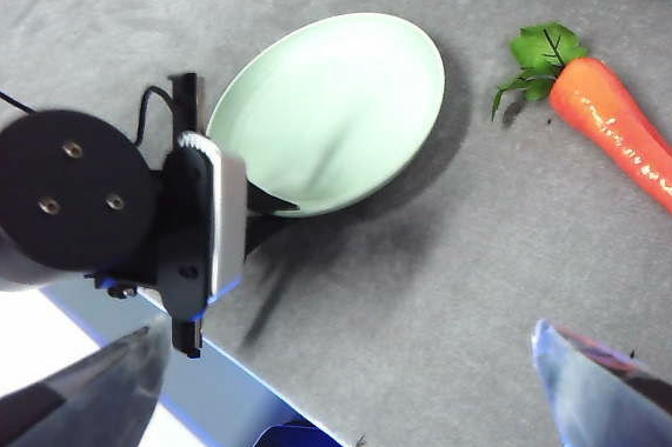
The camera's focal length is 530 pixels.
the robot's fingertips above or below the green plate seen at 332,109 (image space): below
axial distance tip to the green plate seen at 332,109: 13 in
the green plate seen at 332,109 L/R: left
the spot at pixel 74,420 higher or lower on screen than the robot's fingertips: lower
